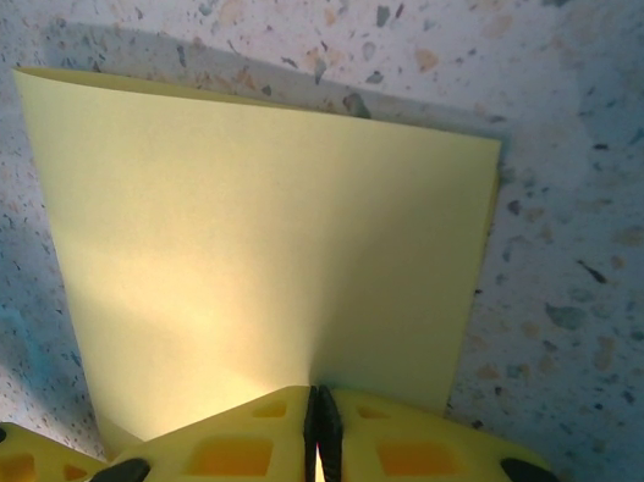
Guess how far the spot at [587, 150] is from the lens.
5.6 cm
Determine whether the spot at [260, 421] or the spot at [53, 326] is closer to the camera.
the spot at [260, 421]
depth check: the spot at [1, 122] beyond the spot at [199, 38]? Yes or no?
yes
